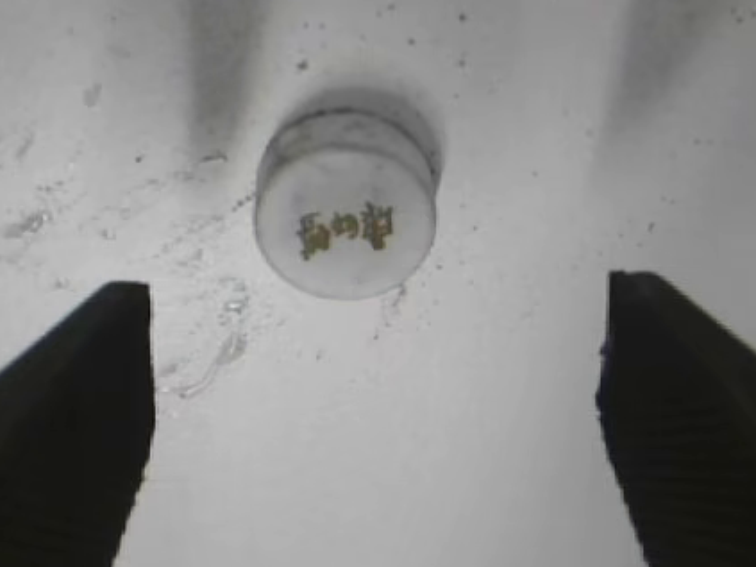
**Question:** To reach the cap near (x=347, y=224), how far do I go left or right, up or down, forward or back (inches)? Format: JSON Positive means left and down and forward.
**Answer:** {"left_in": 0.2, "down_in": -0.3, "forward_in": 0.7}

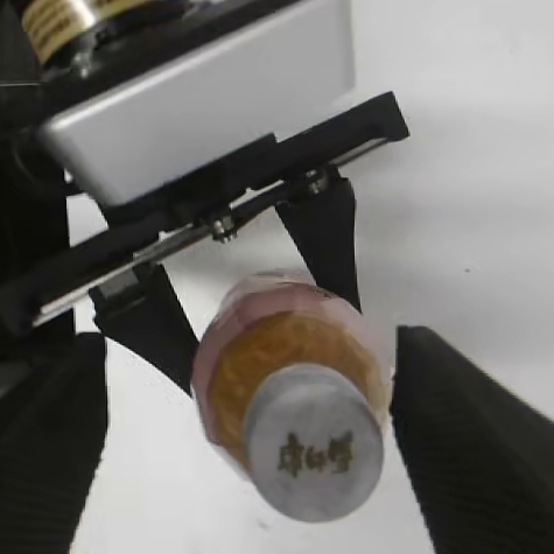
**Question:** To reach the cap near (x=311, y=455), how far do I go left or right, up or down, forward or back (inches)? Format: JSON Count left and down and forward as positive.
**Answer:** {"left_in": -0.5, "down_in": 0.5, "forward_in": -0.4}

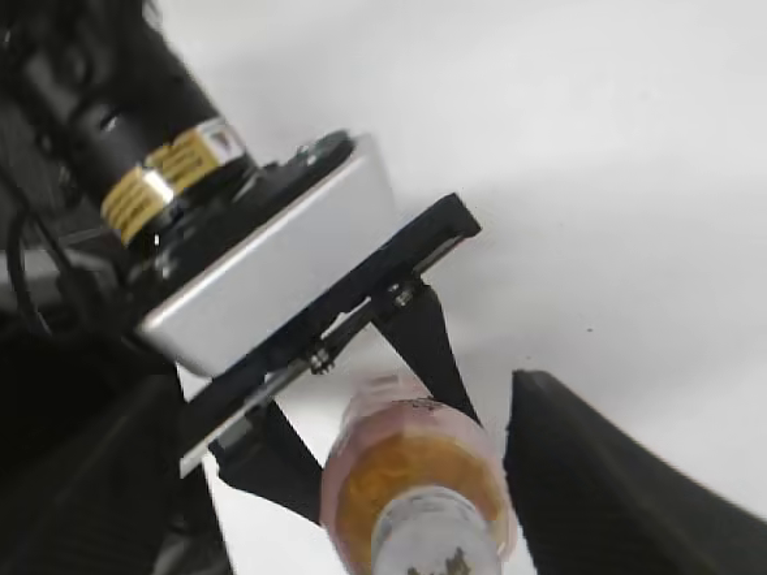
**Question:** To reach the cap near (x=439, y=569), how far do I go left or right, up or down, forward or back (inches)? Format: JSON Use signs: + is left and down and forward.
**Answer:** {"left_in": -0.8, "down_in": 1.7, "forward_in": 0.2}

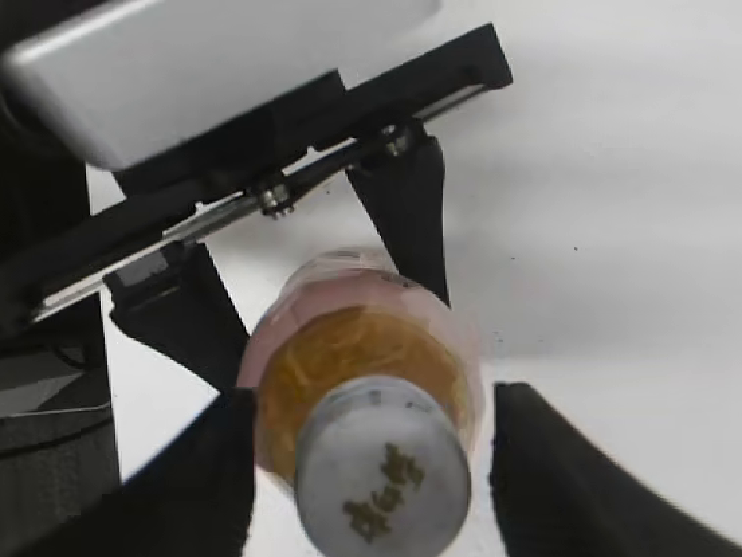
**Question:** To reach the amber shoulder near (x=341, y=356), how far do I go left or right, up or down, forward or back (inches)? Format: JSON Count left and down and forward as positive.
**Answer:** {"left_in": 0.3, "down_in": -0.1, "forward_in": 0.9}

